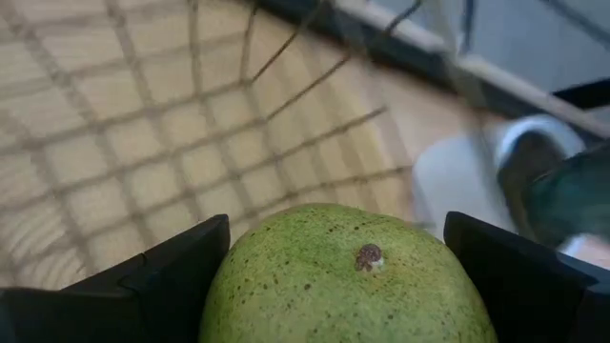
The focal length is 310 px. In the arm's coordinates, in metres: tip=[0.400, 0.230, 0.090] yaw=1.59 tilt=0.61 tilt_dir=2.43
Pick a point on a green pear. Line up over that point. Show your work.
Green pear: pixel (348, 276)
Spot straight below the gripper: (336, 228)
Gap right in the picture ≈ -0.018 m (measured in the arm's xy plane; from this camera angle, the point appears right of the landing spot)
Gap up in the picture ≈ -0.007 m
Picture right, in the arm's axes = (cos(yaw), sin(yaw)) = (cos(1.59), sin(1.59)) = (-0.019, 1.000)
Picture up, in the arm's axes = (-sin(yaw), cos(yaw)) = (-1.000, -0.019)
Move = gap right × picture right + gap up × picture up = -0.018 × (-0.019, 1.000) + (-0.007) × (-1.000, -0.019) = (0.007, -0.018) m
Target = tip + move = (0.400, 0.230) + (0.007, -0.018) = (0.407, 0.212) m
Distance to move = √(0.007² + (-0.018)²) = 0.019 m
Lined up already (within 0.02 m)? 0.019 < 0.02, so yes
